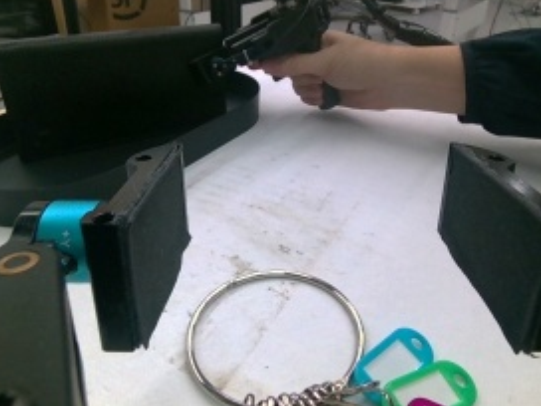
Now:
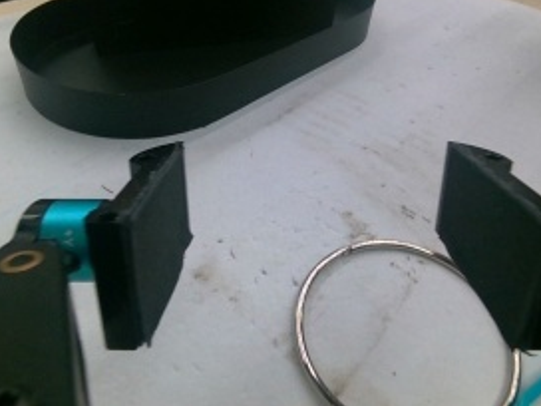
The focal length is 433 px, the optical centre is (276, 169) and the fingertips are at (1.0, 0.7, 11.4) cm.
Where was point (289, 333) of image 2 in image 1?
[183, 351]
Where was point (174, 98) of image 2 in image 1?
[86, 185]
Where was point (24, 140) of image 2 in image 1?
out of view
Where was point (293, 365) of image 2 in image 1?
[185, 374]
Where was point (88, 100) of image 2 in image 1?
[15, 198]
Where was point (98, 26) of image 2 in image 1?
[21, 138]
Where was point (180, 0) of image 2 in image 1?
[91, 108]
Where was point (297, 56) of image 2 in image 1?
[193, 141]
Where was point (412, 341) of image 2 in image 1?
[282, 342]
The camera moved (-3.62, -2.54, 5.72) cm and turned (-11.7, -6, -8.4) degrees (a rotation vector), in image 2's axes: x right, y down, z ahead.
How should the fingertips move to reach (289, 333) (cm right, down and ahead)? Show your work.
In image 1: (183, 351)
Lens distortion: small
Corrected for the turn = (183, 351) rotated by (11.7, 6, 8.4) degrees = (216, 241)
Disparity in y = 241 − 333 = -92 px
Pixels from centre = 241 − 169 = 72 px
Depth = (focal length × move down − pixels from centre × move ahead) / disparity = (433 × (-2.54) − 72 × 5.72) / (-92) = (-1099.82 − 411.84) / (-92) = -1511.66 / (-92) = 16.4 cm
Right of the camera = (x − centre x) × depth / focal length = (289 − 276) × 16.4 / 433 = 0.5 cm
Down from the camera = (y − centre y) × depth / focal length = (333 − 169) × 16.4 / 433 = 6.2 cm
Offset = (right, down, depth) − fingertips = (0.5, 6.2, 16.4) − (1.0, 0.7, 11.4) = (-0.5, 5.5, 5.0) cm
Between the fingers? no
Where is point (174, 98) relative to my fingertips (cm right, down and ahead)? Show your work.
In image 1: (86, 185)
Lens distortion: small
Corrected for the turn = (86, 185) rotated by (11.7, 6, 8.4) degrees = (141, 73)
Disparity in x = 141 − 174 = -33 px
Pixels from centre = 141 − 276 = -135 px
Depth = (focal length × move right − pixels from centre × move ahead) / disparity = (433 × (-3.62) − (-135) × 5.72) / (-33) = (-1567.46 − (-772.2)) / (-33) = -795.26 / (-33) = 24.1 cm
Right of the camera = (x − centre x) × depth / focal length = (174 − 276) × 24.1 / 433 = -5.7 cm
Down from the camera = (y − centre y) × depth / focal length = (98 − 169) × 24.1 / 433 = -4.0 cm
Offset = (right, down, depth) − fingertips = (-5.7, -4.0, 24.1) − (1.0, 0.7, 11.4) = (-6.7, -4.7, 12.7) cm
Between the fingers? no
